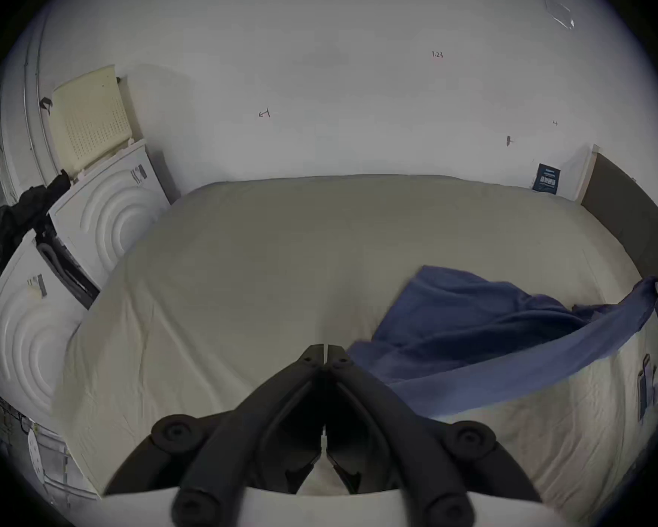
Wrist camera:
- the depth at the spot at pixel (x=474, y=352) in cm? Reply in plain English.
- The camera is separated from the spot at pixel (x=474, y=352) by 24.5cm.
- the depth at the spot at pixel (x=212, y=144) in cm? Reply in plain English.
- The camera is separated from the spot at pixel (x=212, y=144) by 74.7cm.
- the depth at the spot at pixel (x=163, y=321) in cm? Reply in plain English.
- The camera is separated from the spot at pixel (x=163, y=321) by 33.7cm.
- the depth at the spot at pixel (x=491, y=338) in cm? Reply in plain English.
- The camera is separated from the spot at pixel (x=491, y=338) by 24.7cm.
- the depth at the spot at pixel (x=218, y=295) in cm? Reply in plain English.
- The camera is separated from the spot at pixel (x=218, y=295) by 37.4cm.
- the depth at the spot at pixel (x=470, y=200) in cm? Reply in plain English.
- The camera is separated from the spot at pixel (x=470, y=200) by 55.1cm.
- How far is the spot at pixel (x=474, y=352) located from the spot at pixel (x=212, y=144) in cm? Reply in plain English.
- The straight-line distance between the spot at pixel (x=474, y=352) and the spot at pixel (x=212, y=144) is 109.3cm.
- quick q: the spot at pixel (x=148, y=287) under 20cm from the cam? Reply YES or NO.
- NO
